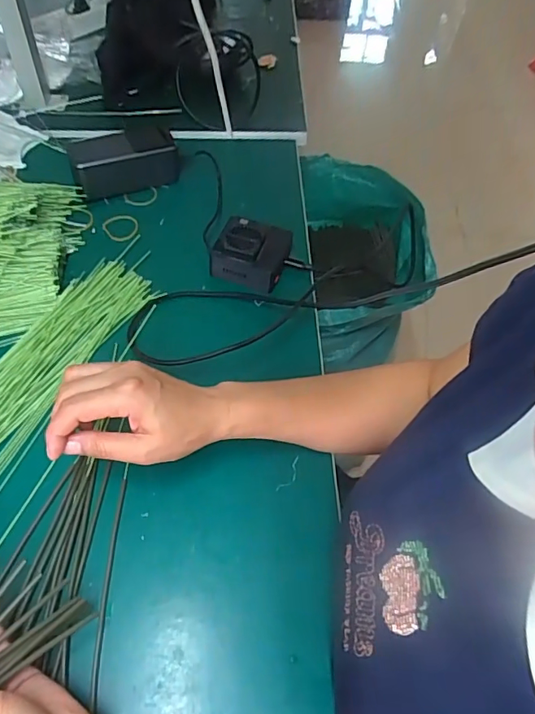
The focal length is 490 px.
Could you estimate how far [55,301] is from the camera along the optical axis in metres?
0.509

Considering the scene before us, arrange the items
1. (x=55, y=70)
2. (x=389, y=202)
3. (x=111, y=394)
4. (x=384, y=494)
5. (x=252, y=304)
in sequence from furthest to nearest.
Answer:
1. (x=389, y=202)
2. (x=55, y=70)
3. (x=252, y=304)
4. (x=111, y=394)
5. (x=384, y=494)

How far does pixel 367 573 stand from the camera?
293 mm

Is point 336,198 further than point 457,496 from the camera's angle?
Yes

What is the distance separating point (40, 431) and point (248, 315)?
0.817 ft

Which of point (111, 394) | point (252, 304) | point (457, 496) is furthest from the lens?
point (252, 304)

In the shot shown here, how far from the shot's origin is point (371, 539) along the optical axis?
302mm

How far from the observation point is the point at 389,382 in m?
0.443

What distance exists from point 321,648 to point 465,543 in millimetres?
183

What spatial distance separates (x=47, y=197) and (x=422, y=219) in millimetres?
524

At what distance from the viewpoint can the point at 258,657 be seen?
1.153ft

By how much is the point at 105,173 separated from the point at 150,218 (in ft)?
0.234

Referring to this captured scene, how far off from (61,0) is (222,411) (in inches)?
36.52

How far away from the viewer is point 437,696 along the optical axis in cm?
21.7

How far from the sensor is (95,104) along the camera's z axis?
0.742 metres

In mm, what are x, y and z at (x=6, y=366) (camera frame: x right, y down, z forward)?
(-259, 12, 463)

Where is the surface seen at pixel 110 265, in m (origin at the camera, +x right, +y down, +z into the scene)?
(-0.181, -0.099, 0.559)

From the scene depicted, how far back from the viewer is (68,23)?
83.2 centimetres

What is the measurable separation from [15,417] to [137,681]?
25.9 centimetres

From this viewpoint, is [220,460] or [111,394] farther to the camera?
[220,460]

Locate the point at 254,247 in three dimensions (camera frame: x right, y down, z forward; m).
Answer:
(-0.018, -0.111, 0.547)

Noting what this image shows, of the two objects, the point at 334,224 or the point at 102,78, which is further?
the point at 334,224

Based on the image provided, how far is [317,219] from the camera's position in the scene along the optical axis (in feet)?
3.169
